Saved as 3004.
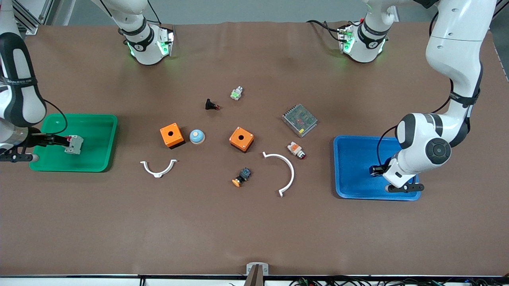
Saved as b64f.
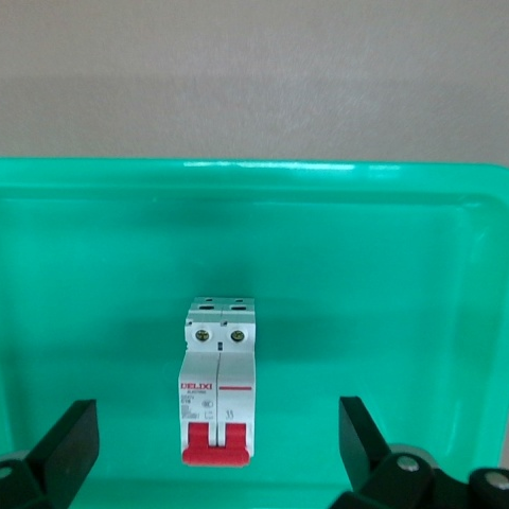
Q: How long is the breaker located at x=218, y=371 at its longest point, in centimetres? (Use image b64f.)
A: Approx. 8.8 cm.
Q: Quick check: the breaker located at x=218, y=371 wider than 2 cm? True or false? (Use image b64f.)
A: True.
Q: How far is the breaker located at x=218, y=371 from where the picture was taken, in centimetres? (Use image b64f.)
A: Approx. 19.3 cm.
